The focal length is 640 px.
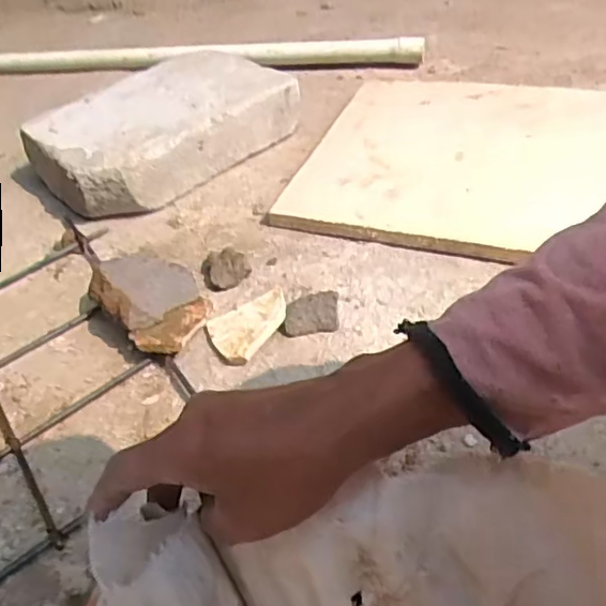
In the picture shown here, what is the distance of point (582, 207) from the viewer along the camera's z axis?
694 millimetres

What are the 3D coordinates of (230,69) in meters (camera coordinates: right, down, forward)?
(-0.097, -0.315, 0.856)

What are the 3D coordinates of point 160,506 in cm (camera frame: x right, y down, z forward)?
(-7.3, 10.5, 32.7)

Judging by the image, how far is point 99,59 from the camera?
1.078 m

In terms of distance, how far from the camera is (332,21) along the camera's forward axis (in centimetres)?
119.8

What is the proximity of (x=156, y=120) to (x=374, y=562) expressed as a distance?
60.9cm

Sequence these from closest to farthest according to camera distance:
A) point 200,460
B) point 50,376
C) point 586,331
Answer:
point 586,331 → point 200,460 → point 50,376

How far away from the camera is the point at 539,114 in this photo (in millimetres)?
782

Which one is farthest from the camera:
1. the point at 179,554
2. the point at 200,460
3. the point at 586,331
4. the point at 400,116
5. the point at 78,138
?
the point at 400,116

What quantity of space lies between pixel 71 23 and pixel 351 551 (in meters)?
1.324

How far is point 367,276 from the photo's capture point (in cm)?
63.2

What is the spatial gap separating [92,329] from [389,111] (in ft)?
1.555

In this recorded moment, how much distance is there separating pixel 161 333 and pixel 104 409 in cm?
8.0

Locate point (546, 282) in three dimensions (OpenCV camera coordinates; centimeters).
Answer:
(10.1, -0.9, 26.4)

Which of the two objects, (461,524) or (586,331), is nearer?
(586,331)

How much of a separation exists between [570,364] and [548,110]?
618mm

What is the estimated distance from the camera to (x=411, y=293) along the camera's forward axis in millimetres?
613

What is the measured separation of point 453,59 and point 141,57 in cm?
51.2

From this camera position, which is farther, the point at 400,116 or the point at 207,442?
the point at 400,116

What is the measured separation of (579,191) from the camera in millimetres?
701

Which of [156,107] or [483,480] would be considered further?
[156,107]

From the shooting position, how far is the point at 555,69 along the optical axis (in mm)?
962

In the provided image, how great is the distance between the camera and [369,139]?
77.7cm
